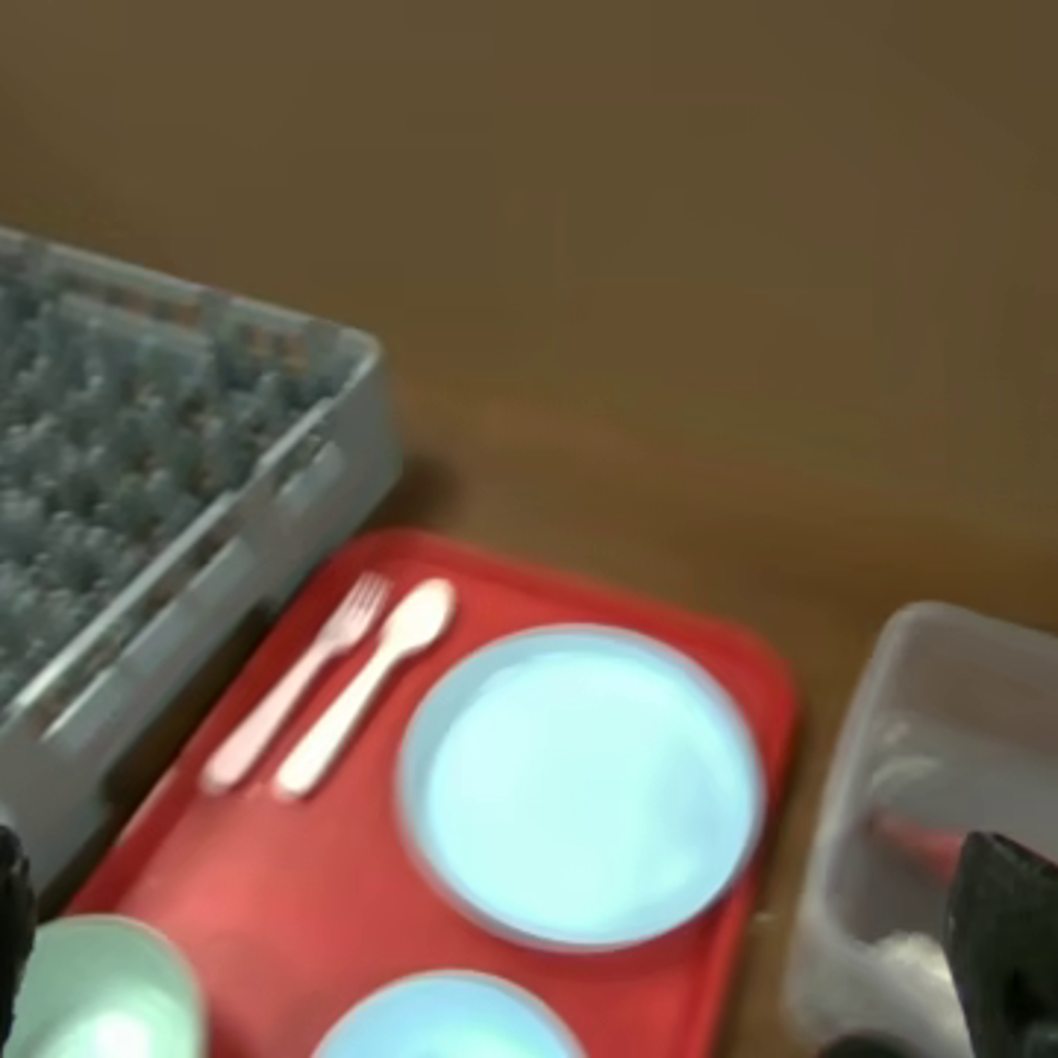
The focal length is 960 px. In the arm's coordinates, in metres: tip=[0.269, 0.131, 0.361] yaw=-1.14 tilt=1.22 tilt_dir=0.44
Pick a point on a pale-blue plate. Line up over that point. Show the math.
Pale-blue plate: at (577, 753)
Spot straight below the gripper: below the image
Gap right in the image ≈ 0.041 m
Gap up in the image ≈ 0.242 m
Image right, in the arm's axes = (cos(yaw), sin(yaw)) = (cos(-1.14), sin(-1.14)) = (0.418, -0.909)
Image up, in the arm's axes = (-sin(yaw), cos(yaw)) = (0.909, 0.418)
Move = gap right * image right + gap up * image up = 0.041 * (0.418, -0.909) + 0.242 * (0.909, 0.418) = (0.237, 0.064) m
Target = tip + move = (0.269, 0.131) + (0.237, 0.064) = (0.506, 0.195) m
Length of the move = sqrt(0.237^2 + 0.064^2) = 0.245 m
Lined up before moving (within 0.02 m)? 0.245 >= 0.02, so no
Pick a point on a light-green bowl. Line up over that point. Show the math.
Light-green bowl: at (107, 1000)
Spot straight below the gripper: below the image
Gap right in the image ≈ -0.182 m
Gap up in the image ≈ 0.112 m
Image right, in the arm's axes = (cos(yaw), sin(yaw)) = (cos(-1.14), sin(-1.14)) = (0.418, -0.909)
Image up, in the arm's axes = (-sin(yaw), cos(yaw)) = (0.909, 0.418)
Move = gap right * image right + gap up * image up = -0.182 * (0.418, -0.909) + 0.112 * (0.909, 0.418) = (0.026, 0.212) m
Target = tip + move = (0.269, 0.131) + (0.026, 0.212) = (0.295, 0.343) m
Length of the move = sqrt(0.026^2 + 0.212^2) = 0.214 m
Lined up before moving (within 0.02 m)? 0.214 >= 0.02, so no
